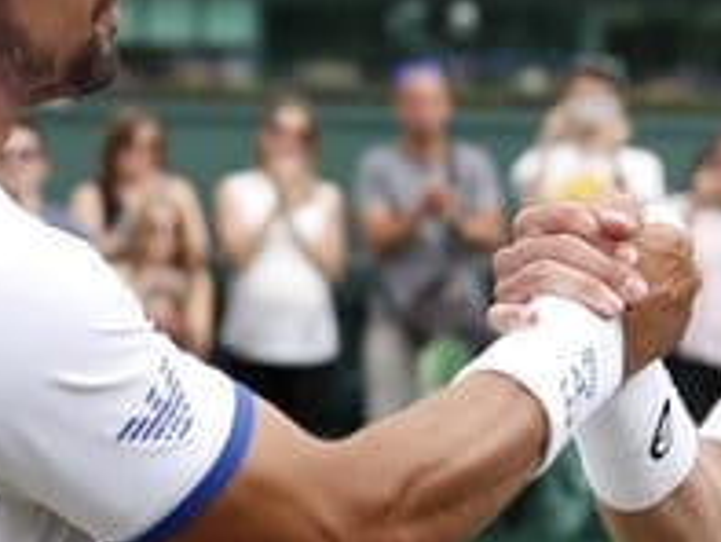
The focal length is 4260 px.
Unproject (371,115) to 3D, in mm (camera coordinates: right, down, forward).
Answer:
(45, -638, 17493)

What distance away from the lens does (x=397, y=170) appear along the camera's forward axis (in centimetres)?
1402

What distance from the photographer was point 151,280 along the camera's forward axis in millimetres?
12968

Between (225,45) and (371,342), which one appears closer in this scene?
(371,342)

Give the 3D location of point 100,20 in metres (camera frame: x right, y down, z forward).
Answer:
(-0.22, -0.21, 3.63)

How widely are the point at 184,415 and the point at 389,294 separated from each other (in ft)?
33.8

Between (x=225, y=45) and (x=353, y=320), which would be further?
(x=225, y=45)

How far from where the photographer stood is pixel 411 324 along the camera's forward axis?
13782 millimetres

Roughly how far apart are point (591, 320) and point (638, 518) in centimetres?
33

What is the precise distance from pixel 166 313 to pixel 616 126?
1658 millimetres

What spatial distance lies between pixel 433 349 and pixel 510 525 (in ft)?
2.56

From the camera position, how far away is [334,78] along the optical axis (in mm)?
66058

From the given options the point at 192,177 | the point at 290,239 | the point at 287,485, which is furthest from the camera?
the point at 192,177

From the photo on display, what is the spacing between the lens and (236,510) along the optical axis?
11.4 ft

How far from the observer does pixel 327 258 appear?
1367 cm

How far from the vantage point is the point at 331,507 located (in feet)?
11.5

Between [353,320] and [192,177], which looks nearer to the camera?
[353,320]

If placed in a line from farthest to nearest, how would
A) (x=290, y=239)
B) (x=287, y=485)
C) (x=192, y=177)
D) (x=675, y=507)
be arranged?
(x=192, y=177), (x=290, y=239), (x=675, y=507), (x=287, y=485)

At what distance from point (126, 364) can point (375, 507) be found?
0.83 feet

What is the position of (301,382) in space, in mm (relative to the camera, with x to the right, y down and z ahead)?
(-188, 359, 13718)

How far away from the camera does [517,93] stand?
51651 millimetres

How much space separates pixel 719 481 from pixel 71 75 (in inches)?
36.4

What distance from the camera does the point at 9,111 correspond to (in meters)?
3.63
